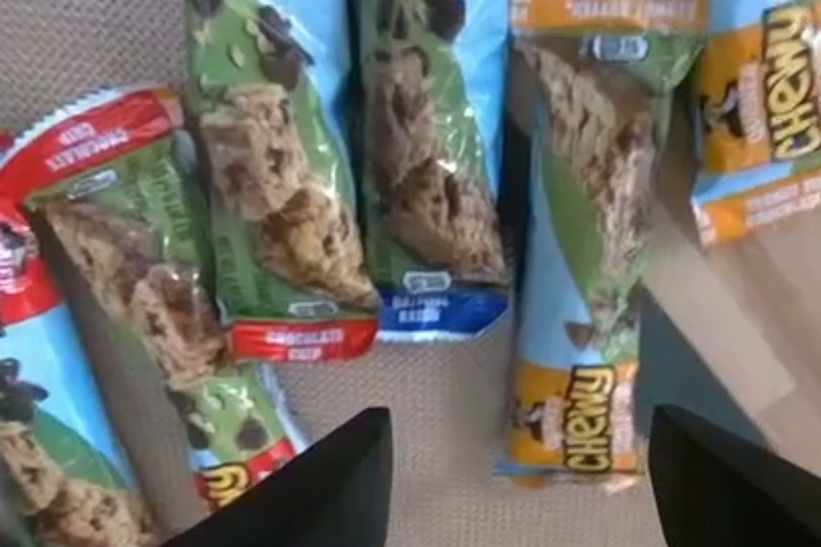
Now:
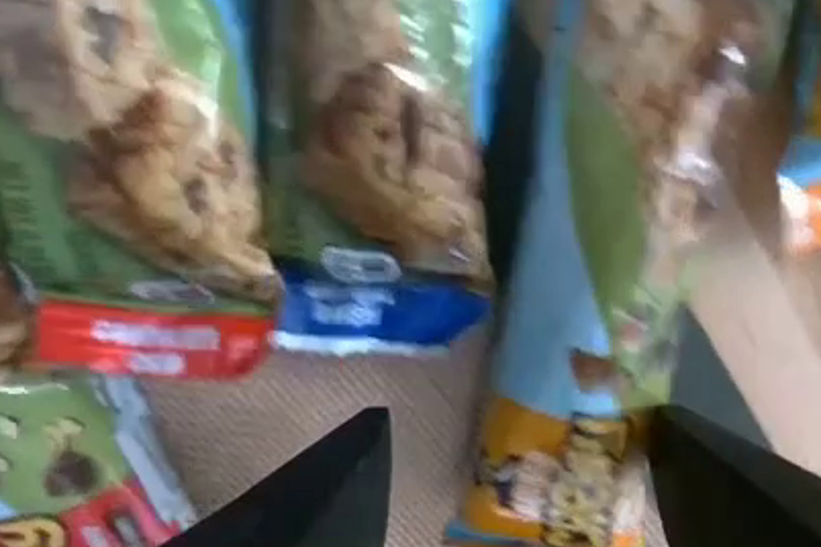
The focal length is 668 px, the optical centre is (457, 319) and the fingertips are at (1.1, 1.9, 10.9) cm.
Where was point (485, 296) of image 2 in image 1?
[507, 294]
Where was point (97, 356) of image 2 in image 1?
[269, 352]
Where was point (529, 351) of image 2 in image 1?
[540, 327]
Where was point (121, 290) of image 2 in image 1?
[283, 310]
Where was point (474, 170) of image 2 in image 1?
[492, 214]
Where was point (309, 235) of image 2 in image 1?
[394, 265]
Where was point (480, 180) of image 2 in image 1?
[496, 220]
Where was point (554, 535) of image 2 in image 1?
[572, 459]
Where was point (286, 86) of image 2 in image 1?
[375, 177]
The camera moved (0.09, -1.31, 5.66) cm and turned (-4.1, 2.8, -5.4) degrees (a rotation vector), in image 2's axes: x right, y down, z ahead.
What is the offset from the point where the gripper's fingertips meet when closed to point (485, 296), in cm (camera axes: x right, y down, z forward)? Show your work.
Match in image 1: (507, 294)
Lens distortion: small
Without the rotation = (507, 294) rotated by (4.1, -2.8, 5.4) degrees = (479, 249)
Parallax in y = 249 - 296 = -47 px
Pixels from centre = 249 - 319 = -70 px
Depth = (focal length * move down - pixels from centre * move ahead) / parallax = (668 * (-1.31) - (-70) * 5.66) / (-47) = (-875.08 - (-396.2)) / (-47) = -478.88 / (-47) = 10.2 cm
Right of the camera = (x - centre x) * depth / focal length = (485 - 457) * 10.2 / 668 = 0.4 cm
Down from the camera = (y - centre y) * depth / focal length = (296 - 319) * 10.2 / 668 = -0.4 cm
Offset = (right, down, depth) - fingertips = (0.4, -0.4, 10.2) - (1.1, 1.9, 10.9) = (-0.7, -2.3, -0.7) cm
Is that point where the fingertips would close? no
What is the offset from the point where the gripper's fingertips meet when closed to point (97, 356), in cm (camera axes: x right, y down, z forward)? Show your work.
Match in image 1: (269, 352)
Lens distortion: small
Without the rotation = (269, 352) rotated by (4.1, -2.8, 5.4) degrees = (233, 285)
Parallax in x = 233 - 97 = 136 px
Pixels from centre = 233 - 457 = -224 px
Depth = (focal length * move right - pixels from centre * move ahead) / parallax = (668 * 0.09 - (-224) * 5.66) / 136 = (60.12 - (-1267.84)) / 136 = 1327.96 / 136 = 9.8 cm
Right of the camera = (x - centre x) * depth / focal length = (97 - 457) * 9.8 / 668 = -5.3 cm
Down from the camera = (y - centre y) * depth / focal length = (356 - 319) * 9.8 / 668 = 0.5 cm
Offset = (right, down, depth) - fingertips = (-5.3, 0.5, 9.8) - (1.1, 1.9, 10.9) = (-6.4, -1.4, -1.1) cm
Is that point where the fingertips would close? no
